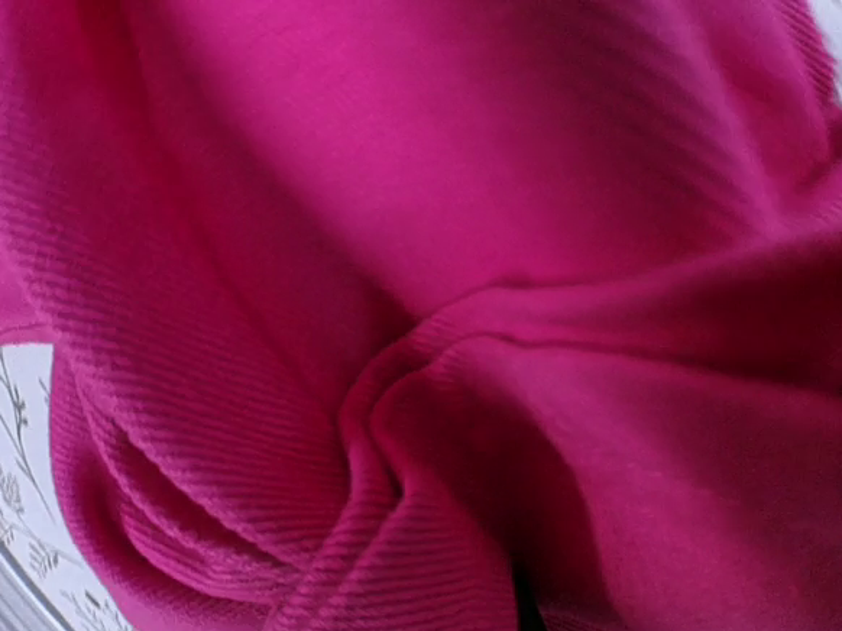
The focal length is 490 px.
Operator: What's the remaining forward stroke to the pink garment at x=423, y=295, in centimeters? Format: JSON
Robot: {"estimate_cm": 1.9}
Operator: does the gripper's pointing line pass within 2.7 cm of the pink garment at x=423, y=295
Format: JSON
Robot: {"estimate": false}
